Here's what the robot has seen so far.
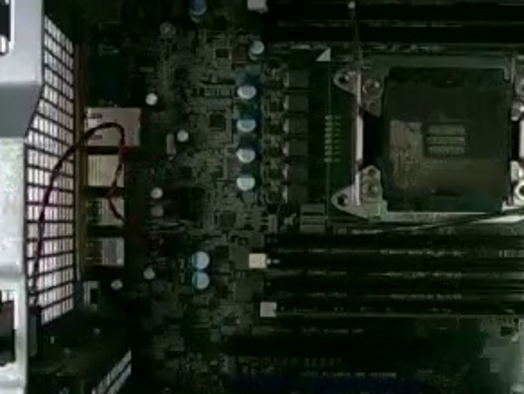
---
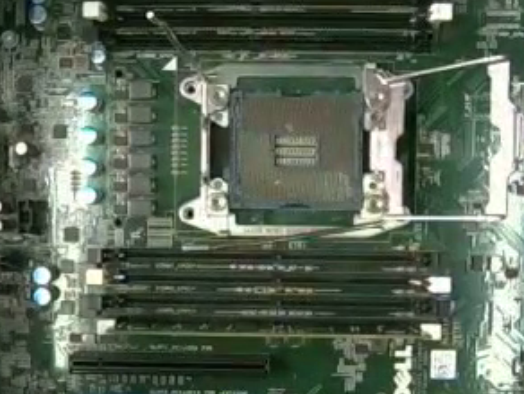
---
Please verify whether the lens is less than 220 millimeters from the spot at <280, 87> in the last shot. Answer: no
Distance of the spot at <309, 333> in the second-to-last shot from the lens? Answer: 329 millimeters
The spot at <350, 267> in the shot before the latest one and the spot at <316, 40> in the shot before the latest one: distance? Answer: 105 millimeters
